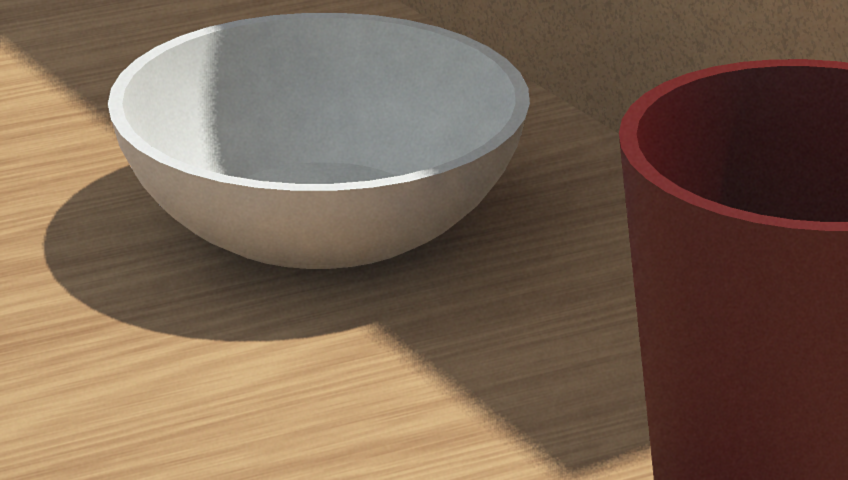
[INFO] real distance the bowl @ (319,131) to the point at (632,405): 0.124 m
[INFO] true distance the point at (781,315) to the point at (221,125): 0.208 m
[INFO] range delta the bowl @ (319,131) minus the point at (781,315): 0.183 m
[INFO] depth reading for the point at (266,114): 0.641 m
